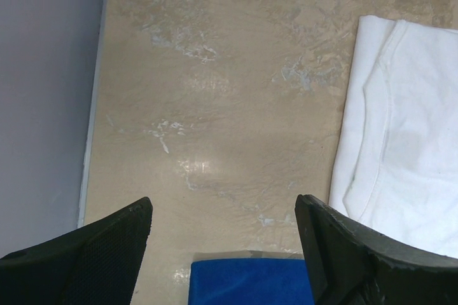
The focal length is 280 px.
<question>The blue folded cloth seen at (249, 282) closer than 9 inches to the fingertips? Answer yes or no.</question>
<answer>Yes.</answer>
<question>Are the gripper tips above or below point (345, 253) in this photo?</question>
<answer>Above.</answer>
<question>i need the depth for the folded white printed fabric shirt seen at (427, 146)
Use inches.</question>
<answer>11.6 inches.</answer>
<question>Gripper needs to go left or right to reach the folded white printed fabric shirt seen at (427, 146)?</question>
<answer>Right.</answer>
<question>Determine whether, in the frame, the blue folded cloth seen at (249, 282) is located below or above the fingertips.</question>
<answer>Below.</answer>
